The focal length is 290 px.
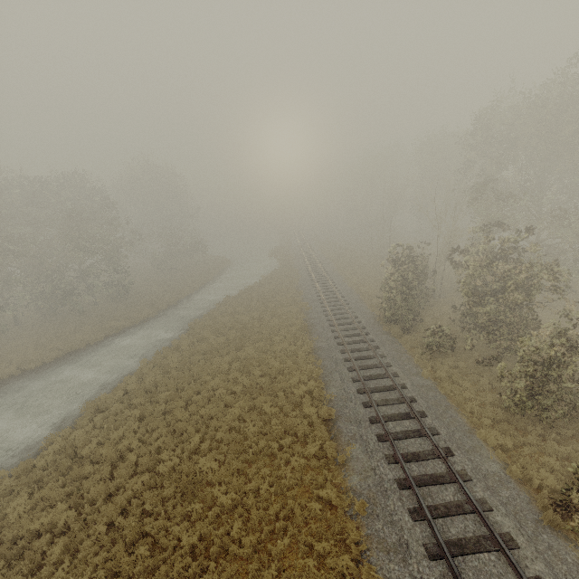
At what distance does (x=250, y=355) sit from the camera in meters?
19.7

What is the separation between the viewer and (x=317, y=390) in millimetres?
15188

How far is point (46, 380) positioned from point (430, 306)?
28.6m

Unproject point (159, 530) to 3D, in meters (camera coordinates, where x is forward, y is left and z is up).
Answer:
(9.78, 4.39, -8.15)

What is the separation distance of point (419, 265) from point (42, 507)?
84.5 feet

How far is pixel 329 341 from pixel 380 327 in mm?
4275

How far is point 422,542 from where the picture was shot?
8.25 meters

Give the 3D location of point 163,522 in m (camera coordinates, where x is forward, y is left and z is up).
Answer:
(10.00, 4.36, -8.05)

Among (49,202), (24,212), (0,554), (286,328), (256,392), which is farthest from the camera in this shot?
(49,202)

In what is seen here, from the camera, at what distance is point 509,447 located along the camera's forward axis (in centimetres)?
1126

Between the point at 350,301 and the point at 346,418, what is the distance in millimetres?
14452

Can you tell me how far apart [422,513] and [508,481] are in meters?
3.44

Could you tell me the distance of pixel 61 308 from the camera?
33.7m

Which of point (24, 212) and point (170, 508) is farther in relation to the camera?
point (24, 212)

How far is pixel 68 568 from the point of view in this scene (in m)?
8.90

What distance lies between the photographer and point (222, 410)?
15.1 metres

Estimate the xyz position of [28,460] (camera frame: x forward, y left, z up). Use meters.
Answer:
(13.12, 11.83, -7.73)

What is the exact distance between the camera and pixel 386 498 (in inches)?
379

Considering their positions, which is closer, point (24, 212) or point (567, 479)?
point (567, 479)

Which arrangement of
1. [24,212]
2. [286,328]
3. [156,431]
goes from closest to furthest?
[156,431] < [286,328] < [24,212]

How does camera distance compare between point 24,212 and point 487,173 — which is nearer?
point 487,173
